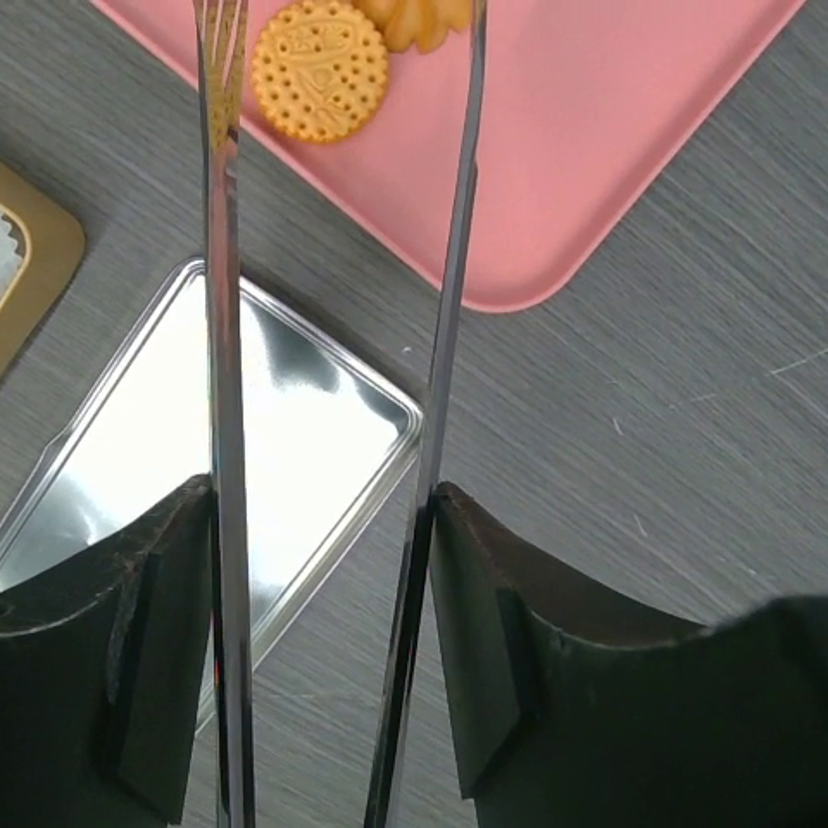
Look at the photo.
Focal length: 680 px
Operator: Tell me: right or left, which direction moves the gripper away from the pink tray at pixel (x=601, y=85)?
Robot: left
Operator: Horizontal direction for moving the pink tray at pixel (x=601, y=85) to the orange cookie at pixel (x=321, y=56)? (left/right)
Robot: left
